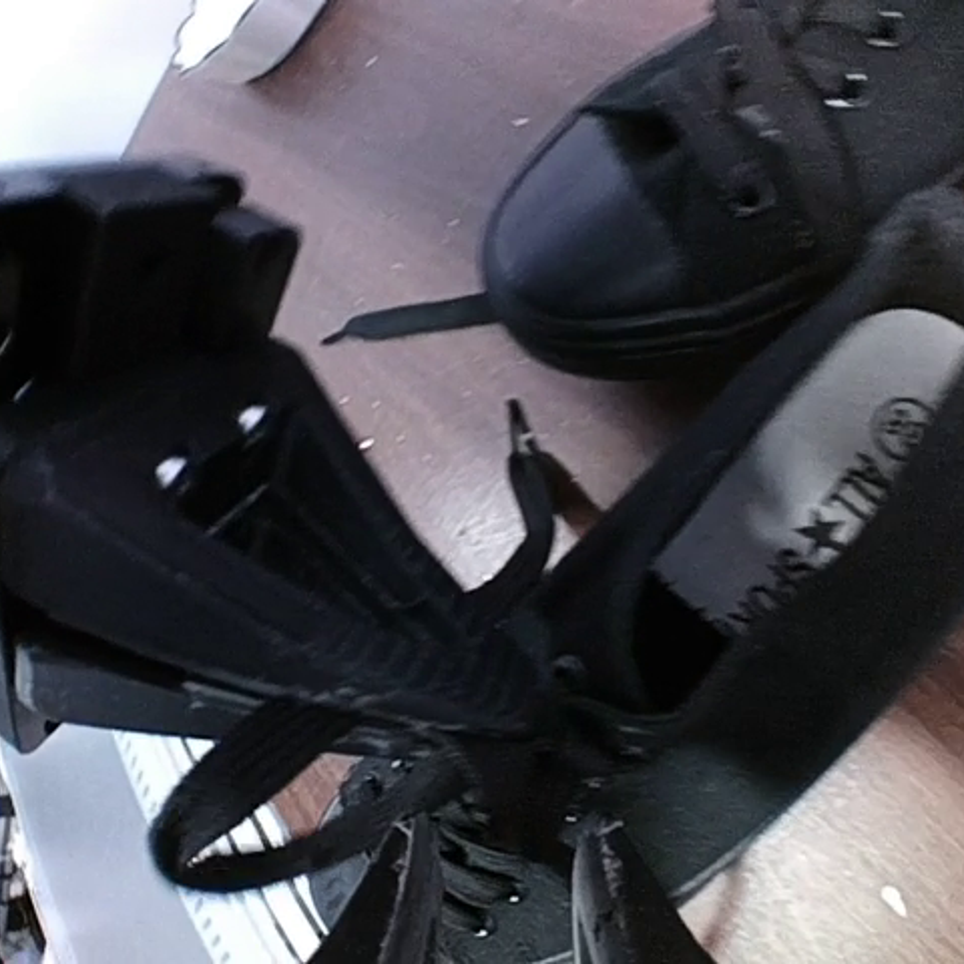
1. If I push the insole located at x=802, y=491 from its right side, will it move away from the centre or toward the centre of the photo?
toward the centre
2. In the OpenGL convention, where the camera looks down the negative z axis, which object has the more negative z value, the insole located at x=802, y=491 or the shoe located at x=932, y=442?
the insole
